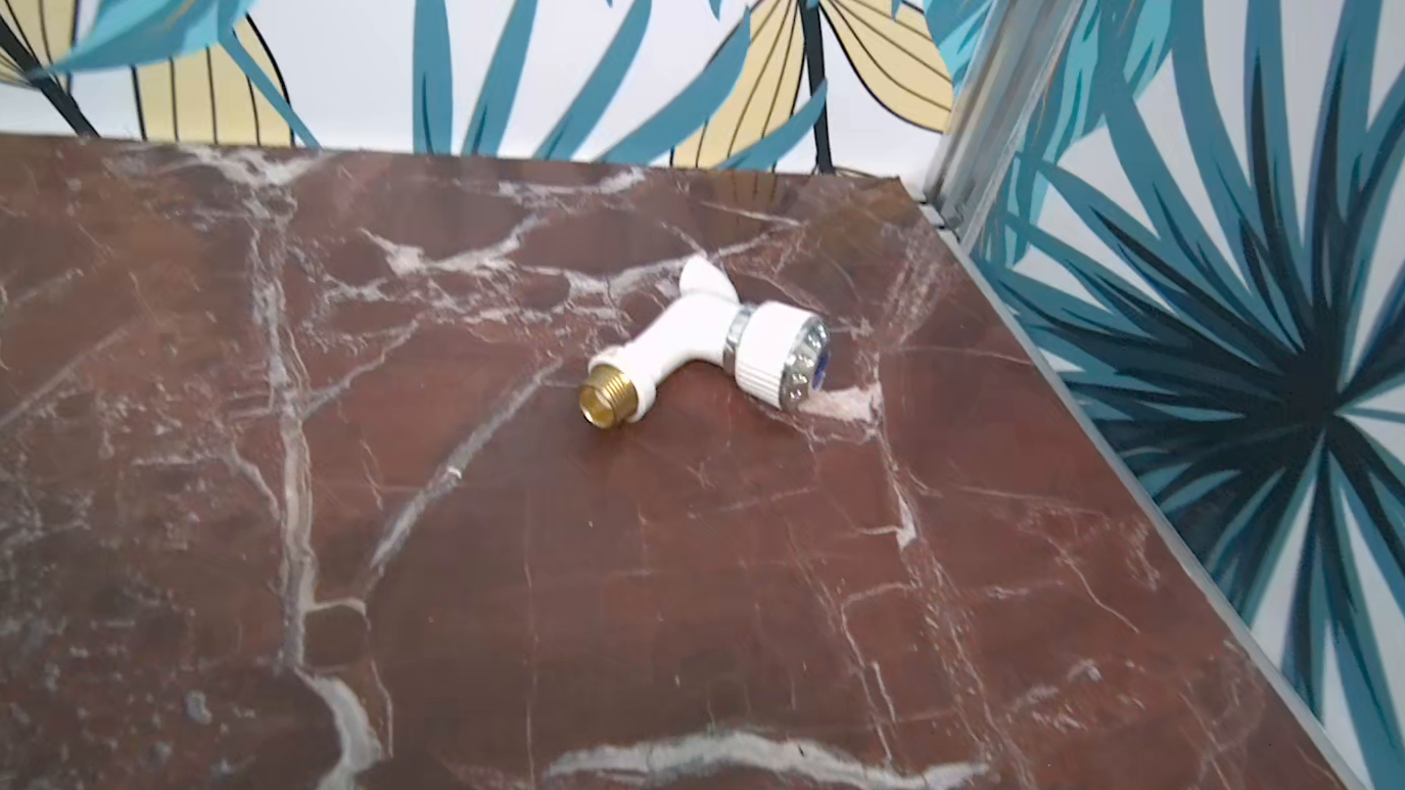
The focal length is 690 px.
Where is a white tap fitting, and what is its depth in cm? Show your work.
Pixel: (756, 338)
Endpoints: (611, 347), (825, 324)
Apparent size = √((825 − 611)² + (347 − 324)²) = 215 px
True size ≈ 8.6 cm
Distance = focal length × true size / apparent size = 690 × 8.6 / 215 = 27.6 cm
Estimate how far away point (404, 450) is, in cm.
25.2
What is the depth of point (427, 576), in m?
0.222
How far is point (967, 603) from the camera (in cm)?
25.0
